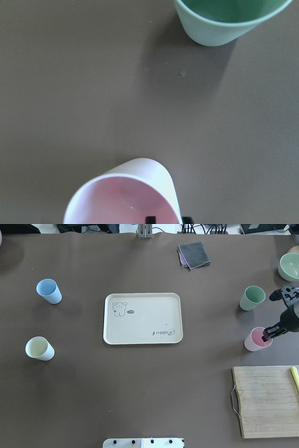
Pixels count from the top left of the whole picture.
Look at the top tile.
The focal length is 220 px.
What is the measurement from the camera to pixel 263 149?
19.6 centimetres

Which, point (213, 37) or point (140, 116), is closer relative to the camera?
point (213, 37)

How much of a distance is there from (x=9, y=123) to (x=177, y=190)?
0.192 metres

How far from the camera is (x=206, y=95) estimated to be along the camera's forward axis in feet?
0.662

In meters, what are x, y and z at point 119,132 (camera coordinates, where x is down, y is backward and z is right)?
(0.021, -0.216, -0.030)

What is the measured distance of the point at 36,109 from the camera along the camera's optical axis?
0.228m

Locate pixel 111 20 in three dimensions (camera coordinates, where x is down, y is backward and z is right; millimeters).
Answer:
(-89, -212, -38)

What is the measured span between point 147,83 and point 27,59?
13.1 centimetres

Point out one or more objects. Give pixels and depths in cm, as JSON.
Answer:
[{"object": "pink cup", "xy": [121, 196], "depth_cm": 20.8}, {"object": "green cup", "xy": [224, 18], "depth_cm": 19.5}]

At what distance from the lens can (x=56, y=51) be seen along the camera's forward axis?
22.2 centimetres

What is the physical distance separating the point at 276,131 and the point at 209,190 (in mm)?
82

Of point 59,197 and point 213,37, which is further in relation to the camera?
point 59,197

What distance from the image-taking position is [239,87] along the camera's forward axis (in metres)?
0.197

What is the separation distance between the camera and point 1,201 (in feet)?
0.786

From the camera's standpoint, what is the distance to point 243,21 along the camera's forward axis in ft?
0.617

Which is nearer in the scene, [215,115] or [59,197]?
[215,115]

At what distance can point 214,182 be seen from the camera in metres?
0.204

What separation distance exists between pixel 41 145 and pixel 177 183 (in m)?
0.147
